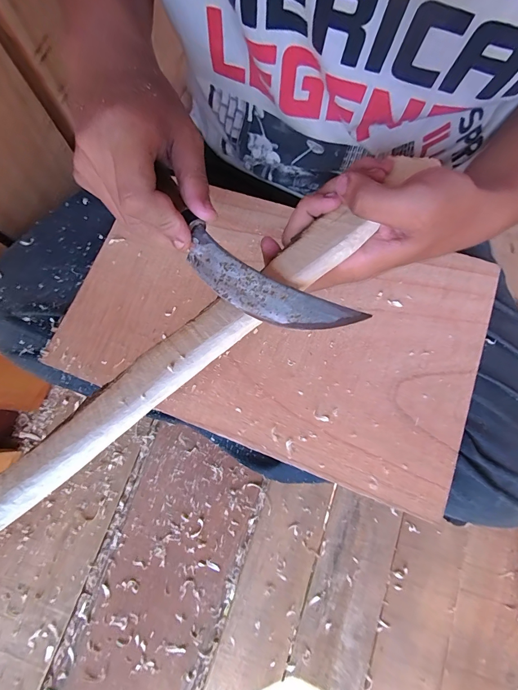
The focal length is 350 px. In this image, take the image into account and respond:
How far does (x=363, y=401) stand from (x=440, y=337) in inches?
3.14

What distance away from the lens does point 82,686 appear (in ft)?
1.377

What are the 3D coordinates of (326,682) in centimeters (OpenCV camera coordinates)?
(8.0, 40.3, 41.7)

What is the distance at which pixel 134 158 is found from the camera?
0.174 meters

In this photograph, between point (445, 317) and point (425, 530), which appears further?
point (425, 530)

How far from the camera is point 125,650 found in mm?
428

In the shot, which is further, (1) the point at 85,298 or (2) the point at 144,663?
(2) the point at 144,663

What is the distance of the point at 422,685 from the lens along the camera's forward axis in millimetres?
417

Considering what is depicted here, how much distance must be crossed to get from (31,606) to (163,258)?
1.527 ft

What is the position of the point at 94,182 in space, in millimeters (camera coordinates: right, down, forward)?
(-96, -95, 205)

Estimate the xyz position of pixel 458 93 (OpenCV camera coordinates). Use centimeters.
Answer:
(13.2, -16.6, 23.1)

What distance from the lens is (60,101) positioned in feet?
1.227

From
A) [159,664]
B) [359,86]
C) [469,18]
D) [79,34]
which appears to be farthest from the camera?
[159,664]

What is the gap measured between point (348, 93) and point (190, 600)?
557 mm

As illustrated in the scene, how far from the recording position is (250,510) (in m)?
0.465

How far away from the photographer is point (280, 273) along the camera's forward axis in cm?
20.3

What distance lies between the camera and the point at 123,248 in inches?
12.40

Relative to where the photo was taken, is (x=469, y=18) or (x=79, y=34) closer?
(x=469, y=18)

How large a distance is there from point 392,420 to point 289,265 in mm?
142

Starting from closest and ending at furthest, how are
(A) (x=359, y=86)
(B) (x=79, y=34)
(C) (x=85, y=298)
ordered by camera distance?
1. (B) (x=79, y=34)
2. (A) (x=359, y=86)
3. (C) (x=85, y=298)

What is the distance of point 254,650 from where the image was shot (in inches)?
16.72

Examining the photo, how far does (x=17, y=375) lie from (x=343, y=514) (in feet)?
1.478

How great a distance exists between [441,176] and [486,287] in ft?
0.428
